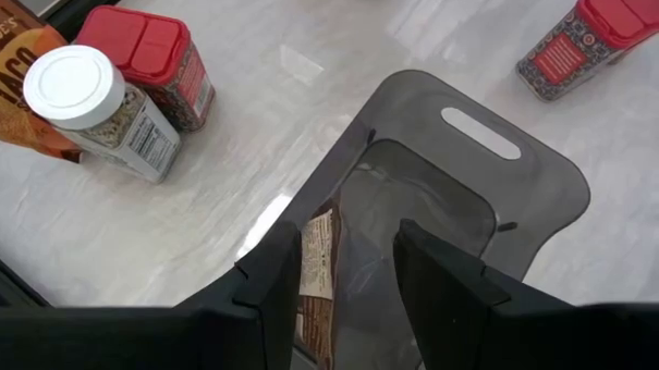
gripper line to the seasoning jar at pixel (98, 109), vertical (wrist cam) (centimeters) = 2.6 up
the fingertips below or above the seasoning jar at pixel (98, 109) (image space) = below
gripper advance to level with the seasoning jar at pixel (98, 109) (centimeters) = 8.7
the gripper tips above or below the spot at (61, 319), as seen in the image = above
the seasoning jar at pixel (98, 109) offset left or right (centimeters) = 12.3 left
